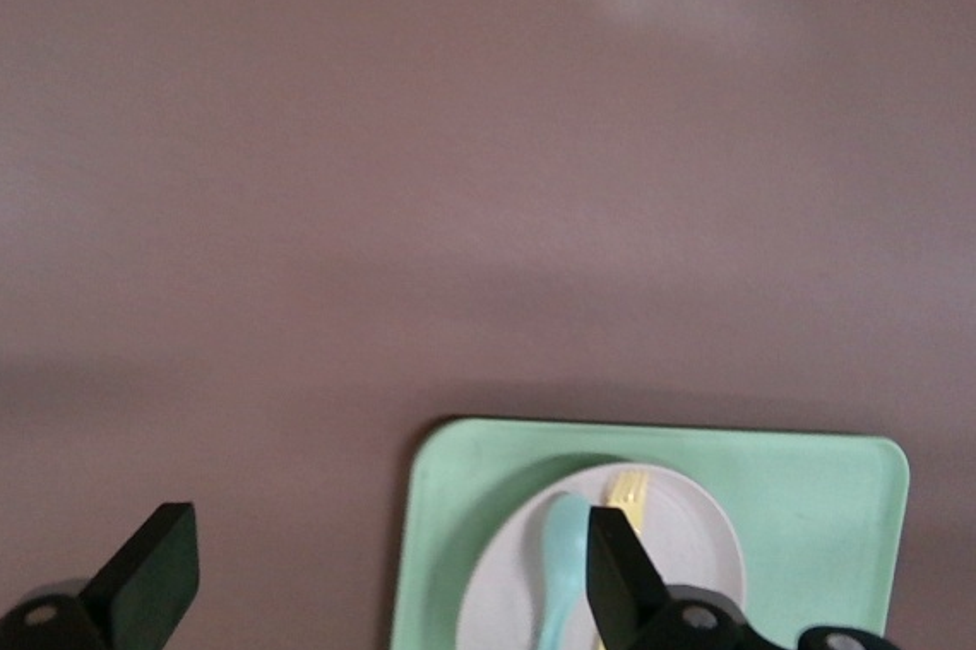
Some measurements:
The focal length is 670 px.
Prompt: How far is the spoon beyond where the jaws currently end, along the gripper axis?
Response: roughly 22.9 centimeters

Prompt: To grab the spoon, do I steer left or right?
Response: right

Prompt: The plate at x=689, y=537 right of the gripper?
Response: yes

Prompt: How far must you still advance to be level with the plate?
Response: roughly 25.5 centimeters

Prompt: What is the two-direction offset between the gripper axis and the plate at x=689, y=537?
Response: 17.6 centimeters right; 11.6 centimeters down

